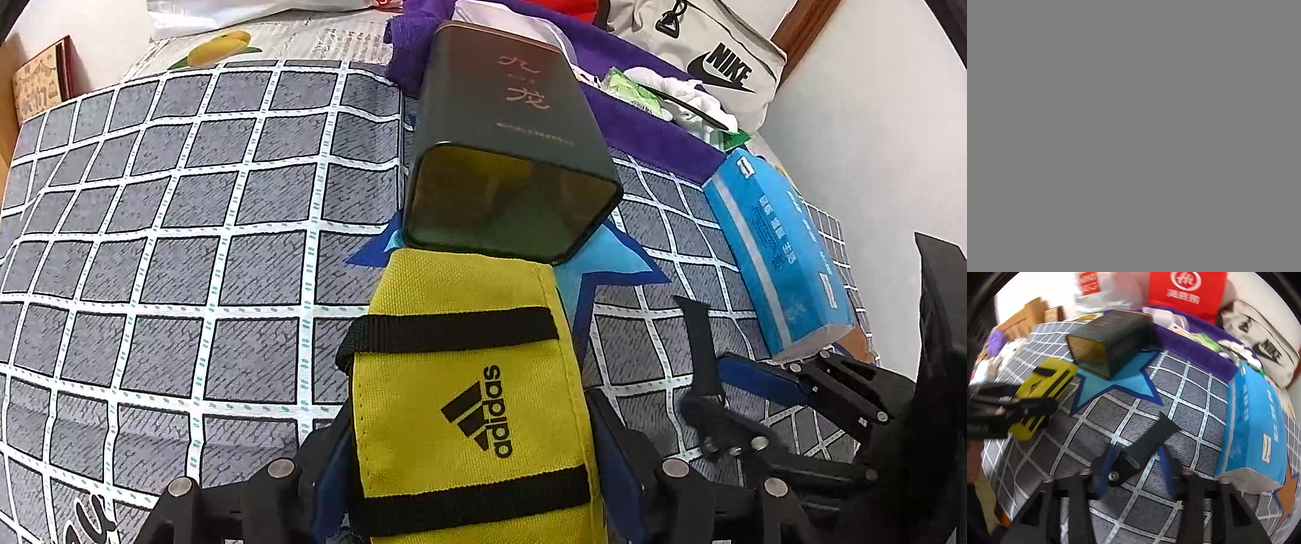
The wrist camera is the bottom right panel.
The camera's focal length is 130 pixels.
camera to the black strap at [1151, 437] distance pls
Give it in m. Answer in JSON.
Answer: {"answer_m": 0.130}
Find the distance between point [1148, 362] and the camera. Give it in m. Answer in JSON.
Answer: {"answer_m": 0.188}
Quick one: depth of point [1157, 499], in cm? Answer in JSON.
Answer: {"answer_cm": 10.0}
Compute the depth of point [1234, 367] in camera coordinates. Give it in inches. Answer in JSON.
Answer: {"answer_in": 5.9}
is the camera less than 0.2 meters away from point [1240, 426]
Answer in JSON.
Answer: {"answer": true}
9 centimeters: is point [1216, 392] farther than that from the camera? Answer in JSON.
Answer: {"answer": true}
